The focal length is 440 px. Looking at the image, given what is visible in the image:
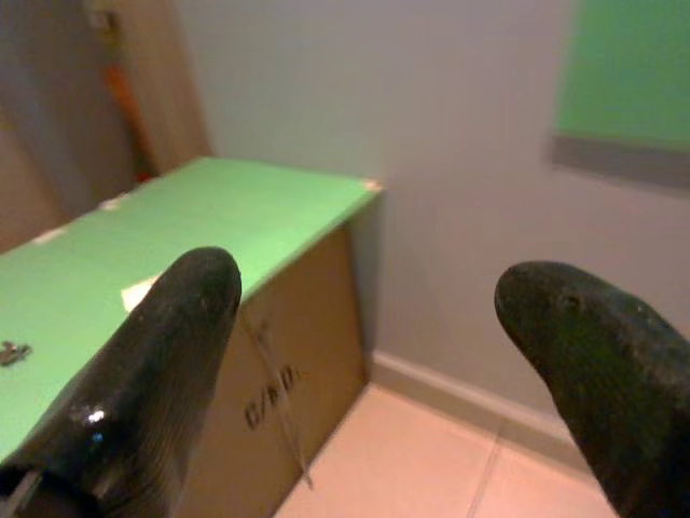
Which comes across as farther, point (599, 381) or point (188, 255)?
point (188, 255)

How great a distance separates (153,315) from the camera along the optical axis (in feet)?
0.23

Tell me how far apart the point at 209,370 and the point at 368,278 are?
0.77 meters

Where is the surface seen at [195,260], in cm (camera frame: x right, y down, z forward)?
(-3.1, 0.1, 8.8)

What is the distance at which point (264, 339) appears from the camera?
61.6cm

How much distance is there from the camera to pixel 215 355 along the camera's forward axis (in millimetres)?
83

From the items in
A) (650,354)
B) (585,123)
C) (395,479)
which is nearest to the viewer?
(650,354)

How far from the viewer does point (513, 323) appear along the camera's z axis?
0.309 feet

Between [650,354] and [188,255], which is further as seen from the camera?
[188,255]

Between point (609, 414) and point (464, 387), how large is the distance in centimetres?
83.3

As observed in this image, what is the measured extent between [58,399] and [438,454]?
2.966 ft

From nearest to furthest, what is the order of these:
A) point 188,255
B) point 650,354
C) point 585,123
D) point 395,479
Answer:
point 650,354, point 188,255, point 585,123, point 395,479

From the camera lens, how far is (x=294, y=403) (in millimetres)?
748

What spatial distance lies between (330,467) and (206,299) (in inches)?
34.54

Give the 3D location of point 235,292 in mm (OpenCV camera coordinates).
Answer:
(-25, 8, 98)

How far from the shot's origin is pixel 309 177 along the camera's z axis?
781mm

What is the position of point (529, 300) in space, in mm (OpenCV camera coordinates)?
(38, 9, 89)

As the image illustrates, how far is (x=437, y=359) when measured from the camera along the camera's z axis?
84.8 centimetres

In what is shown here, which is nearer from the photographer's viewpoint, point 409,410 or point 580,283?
point 580,283

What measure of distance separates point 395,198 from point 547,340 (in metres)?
0.64

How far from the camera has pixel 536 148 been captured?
1.731 feet

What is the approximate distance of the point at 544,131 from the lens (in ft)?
1.68
